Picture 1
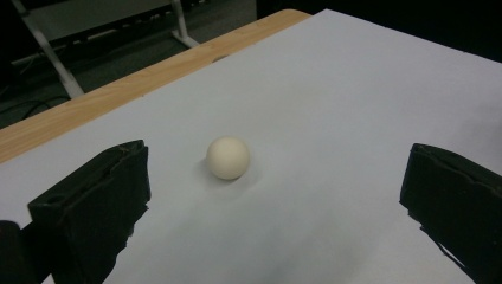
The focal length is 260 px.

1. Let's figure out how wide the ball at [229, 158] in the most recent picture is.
It's about 4 centimeters across.
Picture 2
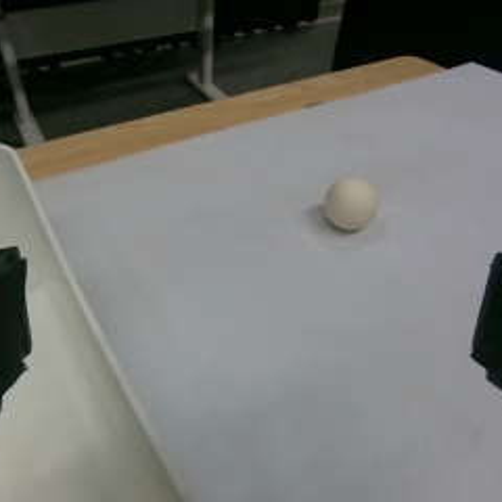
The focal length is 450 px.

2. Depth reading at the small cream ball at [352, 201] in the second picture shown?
Roughly 33 centimeters.
